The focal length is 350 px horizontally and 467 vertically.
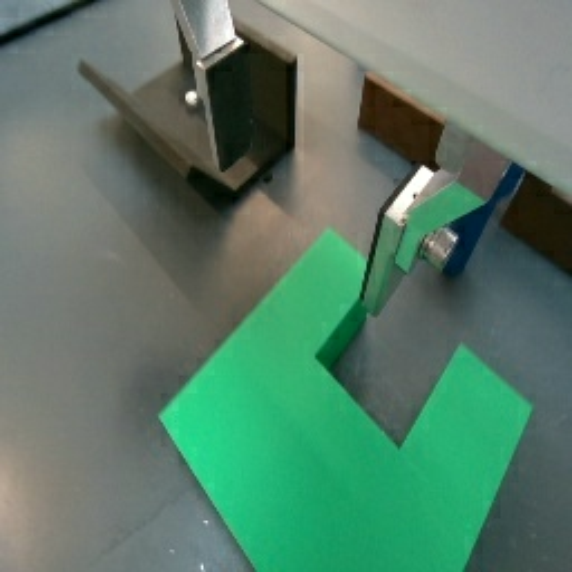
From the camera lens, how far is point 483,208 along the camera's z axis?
0.162 metres

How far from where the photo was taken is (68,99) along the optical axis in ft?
0.907

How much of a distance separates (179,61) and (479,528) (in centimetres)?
30.2

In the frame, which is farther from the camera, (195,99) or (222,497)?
(195,99)

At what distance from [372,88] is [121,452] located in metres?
0.218

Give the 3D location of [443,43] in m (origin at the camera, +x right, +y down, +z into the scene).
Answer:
(0.029, -0.032, 0.061)

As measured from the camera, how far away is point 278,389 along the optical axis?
13.4 cm

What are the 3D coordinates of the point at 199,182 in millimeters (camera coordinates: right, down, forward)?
(-53, -51, 230)

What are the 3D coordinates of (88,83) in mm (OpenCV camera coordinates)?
(-158, -125, 286)

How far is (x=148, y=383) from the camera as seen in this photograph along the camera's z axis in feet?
0.551

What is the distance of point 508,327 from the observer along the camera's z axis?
179 mm

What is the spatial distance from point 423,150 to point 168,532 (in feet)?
0.705

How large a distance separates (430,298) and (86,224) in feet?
0.676

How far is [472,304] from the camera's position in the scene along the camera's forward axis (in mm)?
185

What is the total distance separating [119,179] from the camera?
0.233 meters

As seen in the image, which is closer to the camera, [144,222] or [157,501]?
[157,501]

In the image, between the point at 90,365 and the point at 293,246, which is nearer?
the point at 90,365

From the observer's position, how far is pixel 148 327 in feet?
0.597

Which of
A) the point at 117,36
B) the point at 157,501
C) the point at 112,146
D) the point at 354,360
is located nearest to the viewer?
the point at 157,501

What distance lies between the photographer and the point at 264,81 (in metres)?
0.226

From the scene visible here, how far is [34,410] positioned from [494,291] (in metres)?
0.238

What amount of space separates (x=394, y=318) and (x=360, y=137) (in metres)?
0.115

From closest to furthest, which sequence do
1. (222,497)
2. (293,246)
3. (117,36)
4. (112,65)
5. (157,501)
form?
(222,497) → (157,501) → (293,246) → (112,65) → (117,36)
